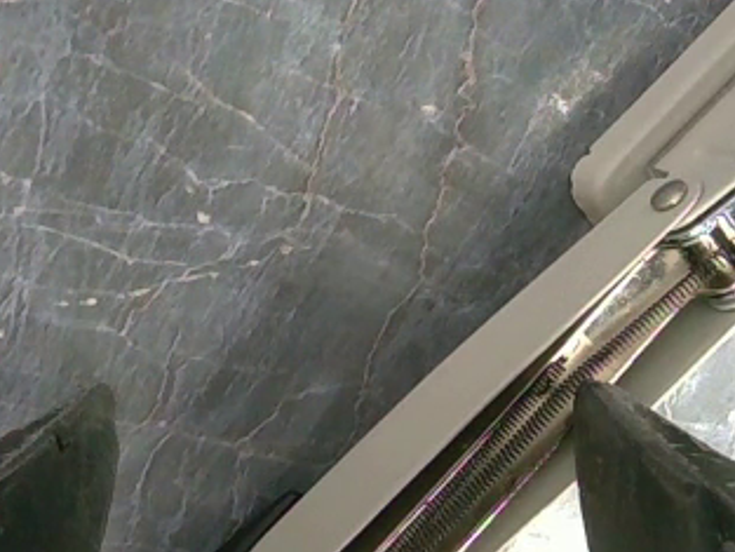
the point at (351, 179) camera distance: 6 inches
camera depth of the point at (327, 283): 6 inches
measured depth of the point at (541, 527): 7 inches
